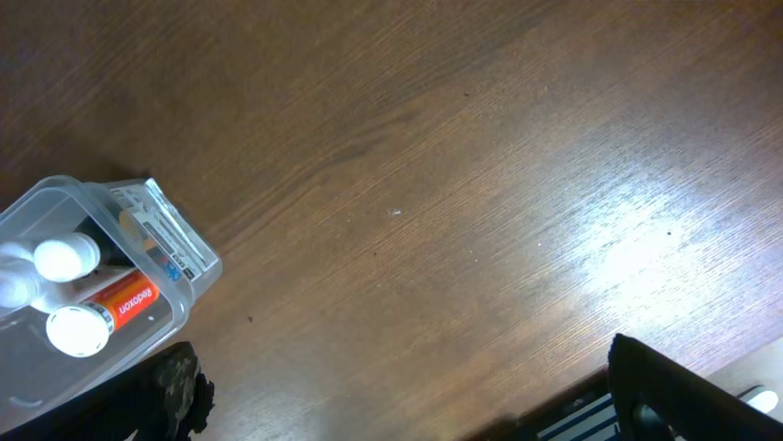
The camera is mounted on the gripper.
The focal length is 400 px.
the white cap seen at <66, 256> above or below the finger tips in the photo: Above.
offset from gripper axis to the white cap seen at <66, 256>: 0.208 meters to the left, then 0.056 meters down.
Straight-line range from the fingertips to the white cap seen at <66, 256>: 0.261 meters.
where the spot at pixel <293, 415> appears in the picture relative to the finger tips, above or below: Below.
